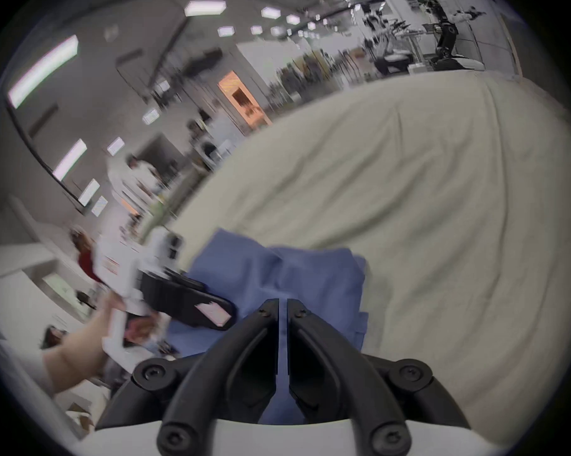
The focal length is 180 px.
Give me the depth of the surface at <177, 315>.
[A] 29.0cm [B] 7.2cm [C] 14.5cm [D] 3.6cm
C
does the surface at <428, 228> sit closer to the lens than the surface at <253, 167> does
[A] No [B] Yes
B
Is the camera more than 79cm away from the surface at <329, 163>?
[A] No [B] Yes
A
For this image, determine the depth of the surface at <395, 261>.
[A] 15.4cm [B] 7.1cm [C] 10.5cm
A
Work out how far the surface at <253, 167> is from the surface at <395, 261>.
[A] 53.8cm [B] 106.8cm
A
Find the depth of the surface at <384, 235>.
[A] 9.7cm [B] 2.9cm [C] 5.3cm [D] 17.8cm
D
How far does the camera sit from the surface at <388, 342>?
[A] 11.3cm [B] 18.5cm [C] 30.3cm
A
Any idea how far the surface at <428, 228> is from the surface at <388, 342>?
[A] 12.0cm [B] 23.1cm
A
